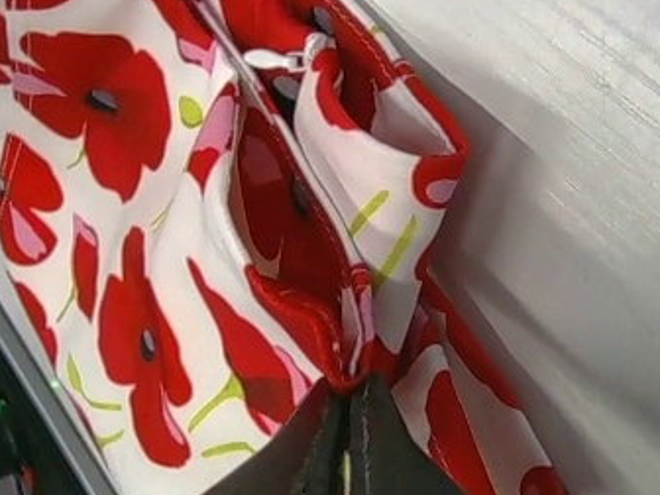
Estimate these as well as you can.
- What is the distance between the camera and the spot at pixel 173,409?
- That's 207 mm.
- What is the distance between the camera and the spot at pixel 222,358?
- That's 182 mm.
- What is the distance between the camera and the spot at pixel 52,482?
- That's 495 mm.
- What is the distance between the camera and the spot at pixel 348,124?
- That's 149 mm.
- What is the distance between the camera and the spot at pixel 234,258?
- That's 161 mm.
- What is the distance between the camera and the spot at pixel 189,439?
- That's 206 mm.
- Estimate how far from the lens the spot at pixel 566,399 is.
- 150 mm.
- How far is the spot at pixel 566,399 to the spot at pixel 189,439?
- approx 103 mm
